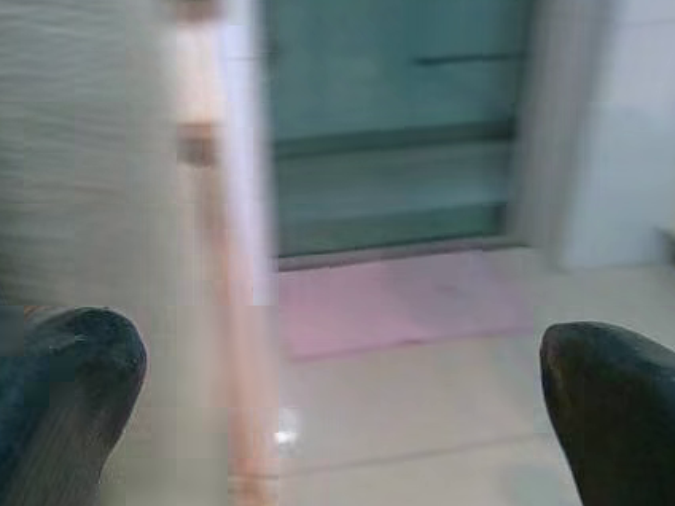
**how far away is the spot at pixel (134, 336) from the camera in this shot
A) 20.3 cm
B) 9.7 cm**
B

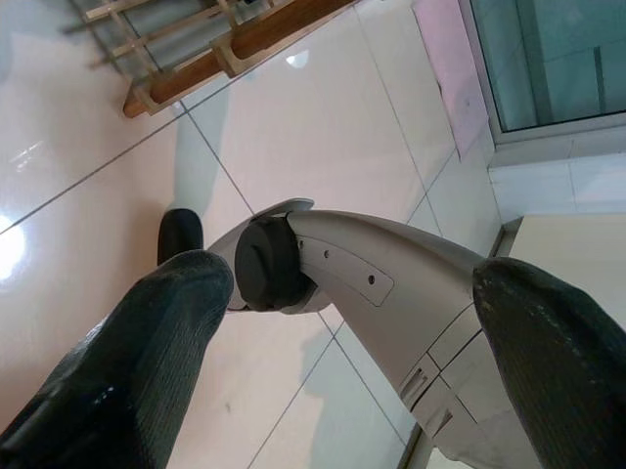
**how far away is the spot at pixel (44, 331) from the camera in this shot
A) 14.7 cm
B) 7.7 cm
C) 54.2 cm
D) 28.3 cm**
C

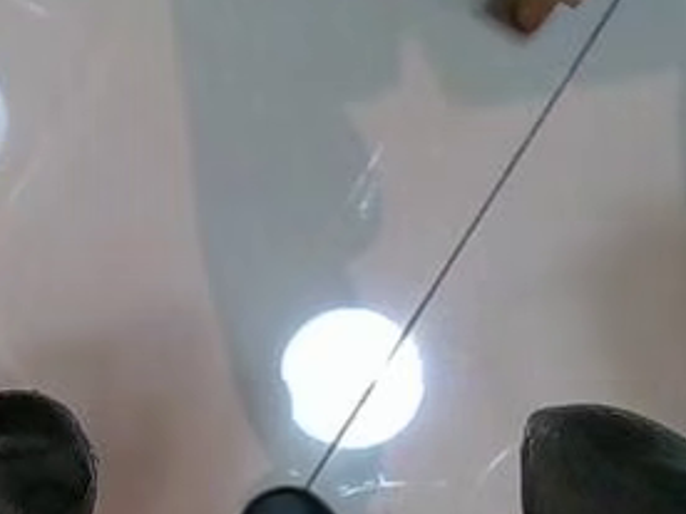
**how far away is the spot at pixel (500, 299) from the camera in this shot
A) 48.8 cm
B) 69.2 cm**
B

